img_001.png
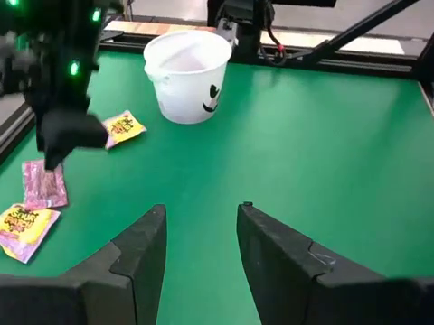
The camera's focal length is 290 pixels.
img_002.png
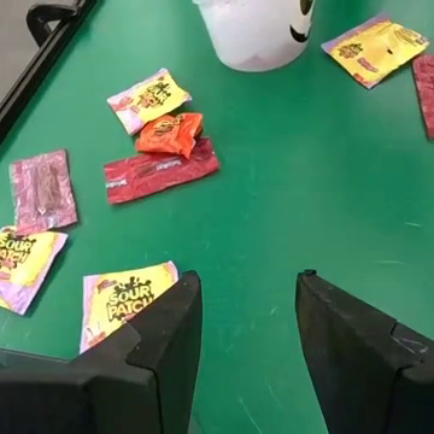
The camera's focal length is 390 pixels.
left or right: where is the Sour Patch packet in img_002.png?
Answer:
right
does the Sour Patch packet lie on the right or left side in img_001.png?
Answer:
left
